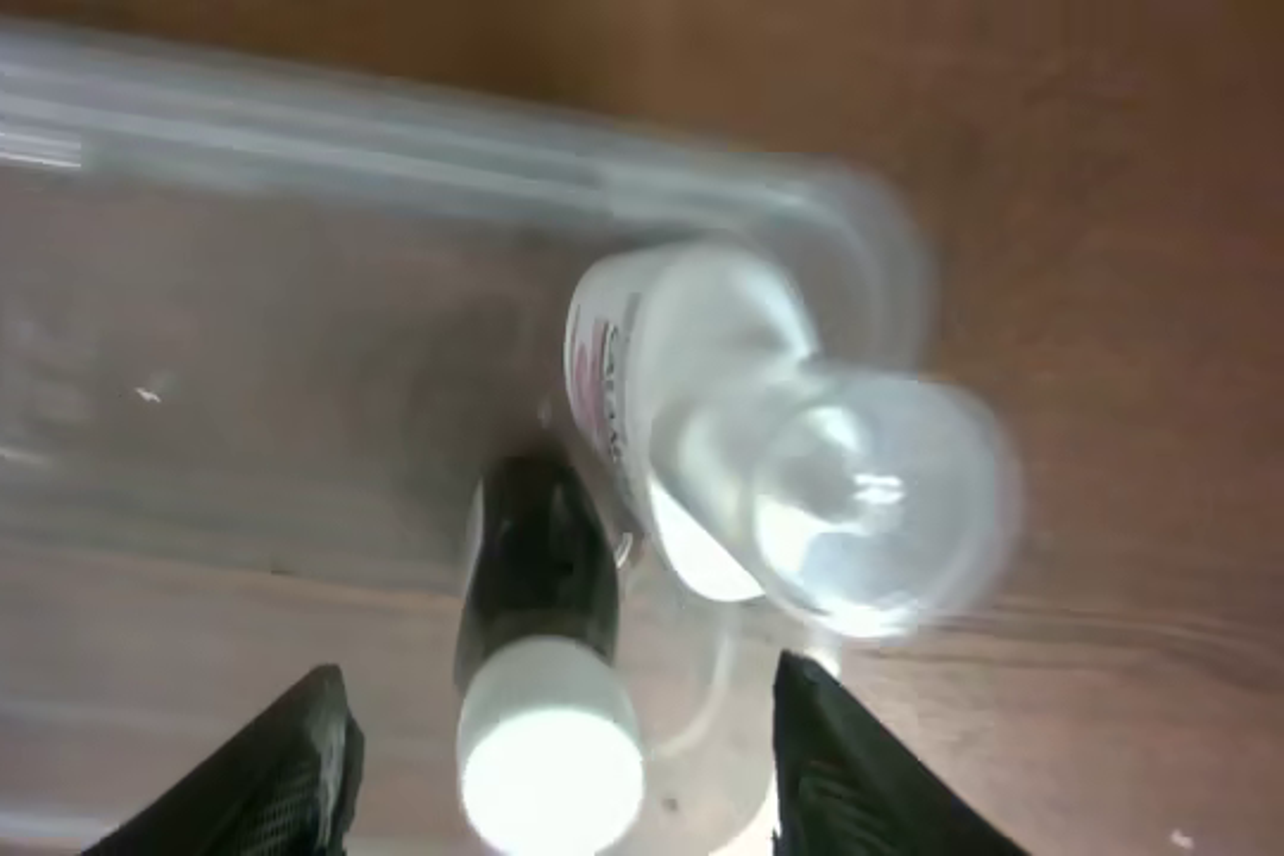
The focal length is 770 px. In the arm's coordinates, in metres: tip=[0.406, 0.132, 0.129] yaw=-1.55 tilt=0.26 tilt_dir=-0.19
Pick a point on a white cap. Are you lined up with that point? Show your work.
White cap: pixel (552, 766)
Going straight down, the gripper lands at: (512, 530)
Offset right in the picture: about 0.005 m
Offset up in the picture: about -0.022 m
Picture right, in the arm's axes = (cos(yaw), sin(yaw)) = (cos(-1.55), sin(-1.55)) = (0.021, -1.000)
Picture up, in the arm's axes = (-sin(yaw), cos(yaw)) = (1.000, 0.021)
Move = offset right * picture right + offset up * picture up = 0.005 * (0.021, -1.000) + (-0.022) * (1.000, 0.021) = (-0.022, -0.005) m
Target = tip + move = (0.406, 0.132) + (-0.022, -0.005) = (0.384, 0.127) m
Length of the move = sqrt((-0.022)^2 + (-0.005)^2) = 0.023 m
Lined up (within 0.02 m)? 0.023 >= 0.02, so no
